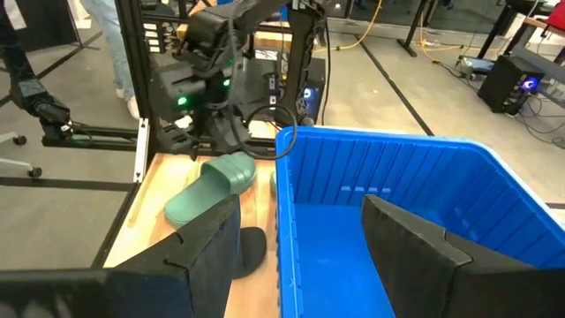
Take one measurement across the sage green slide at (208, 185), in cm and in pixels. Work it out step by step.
Actual size ≈ 22.7 cm
Endpoints: (164, 210), (253, 161)
Apparent size = sqrt((253 - 164)^2 + (210 - 161)^2) = 102 px
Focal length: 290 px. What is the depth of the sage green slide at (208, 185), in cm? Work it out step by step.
Depth = focal length * actual size / apparent size = 290 * 22.7 / 102 = 64.5 cm
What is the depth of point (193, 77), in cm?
40.1
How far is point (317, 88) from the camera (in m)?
2.105
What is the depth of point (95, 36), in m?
3.686
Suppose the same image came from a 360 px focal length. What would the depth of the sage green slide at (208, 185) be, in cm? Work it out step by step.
Depth = focal length * actual size / apparent size = 360 * 22.7 / 102 = 80.1 cm
